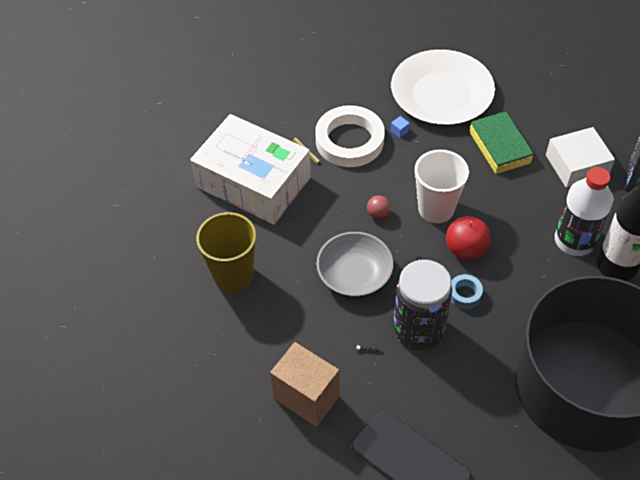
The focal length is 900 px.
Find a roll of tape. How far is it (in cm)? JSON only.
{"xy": [349, 118], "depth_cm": 149.2}
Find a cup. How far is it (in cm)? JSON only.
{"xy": [441, 177], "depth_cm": 137.8}
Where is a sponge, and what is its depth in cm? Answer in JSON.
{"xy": [501, 142], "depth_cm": 143.9}
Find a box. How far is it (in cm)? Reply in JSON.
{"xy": [251, 168], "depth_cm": 136.4}
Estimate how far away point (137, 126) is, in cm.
151.0
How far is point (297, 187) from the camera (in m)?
1.41
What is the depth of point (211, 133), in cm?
149.7
